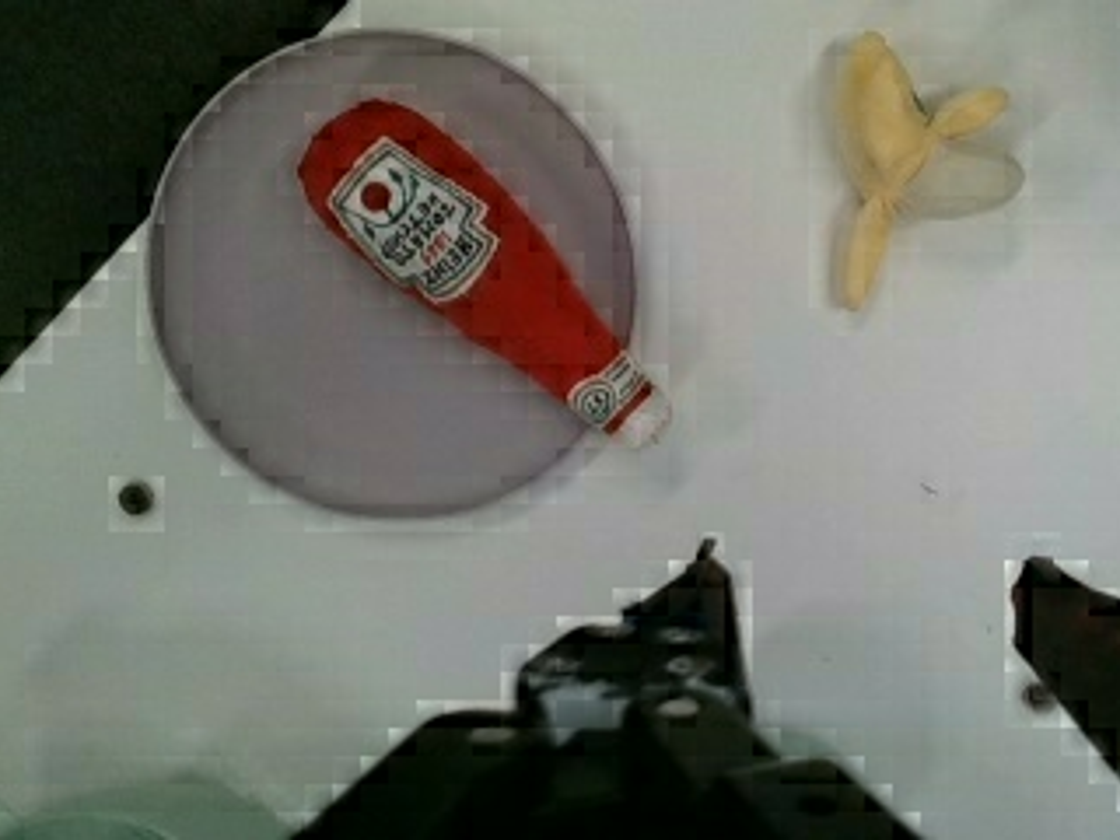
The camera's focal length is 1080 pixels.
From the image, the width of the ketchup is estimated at 6.0cm.
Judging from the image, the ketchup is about 21.2cm long.
